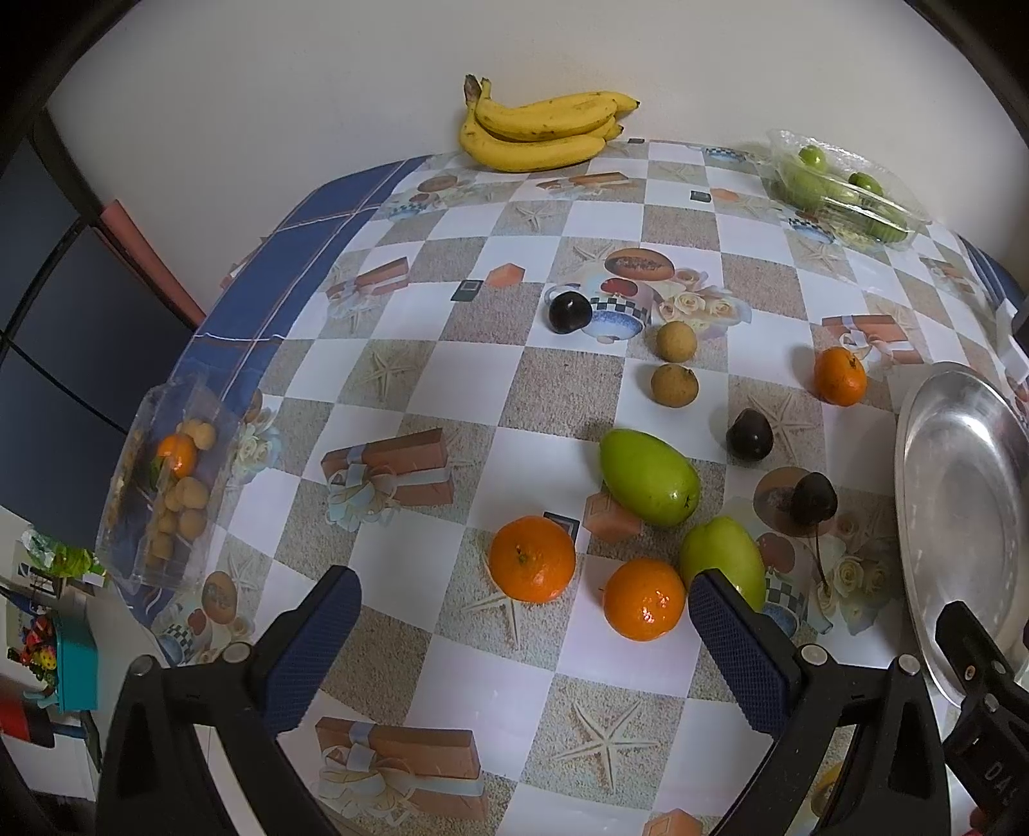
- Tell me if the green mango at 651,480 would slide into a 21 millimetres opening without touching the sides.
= no
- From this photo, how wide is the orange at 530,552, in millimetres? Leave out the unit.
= 39
